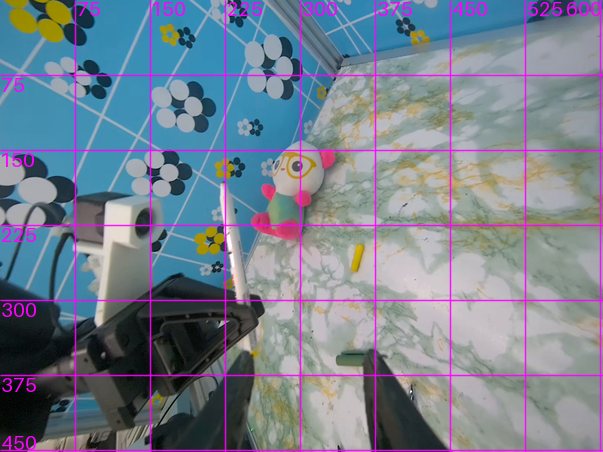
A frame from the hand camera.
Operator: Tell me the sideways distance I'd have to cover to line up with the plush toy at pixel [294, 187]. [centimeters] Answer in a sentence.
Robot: The lateral shift required before the jaws line up with the plush toy at pixel [294, 187] is 1.8 cm left.
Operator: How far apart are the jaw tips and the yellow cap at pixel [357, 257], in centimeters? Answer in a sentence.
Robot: The distance separating the yellow cap at pixel [357, 257] from the fingertips is 31.5 cm.
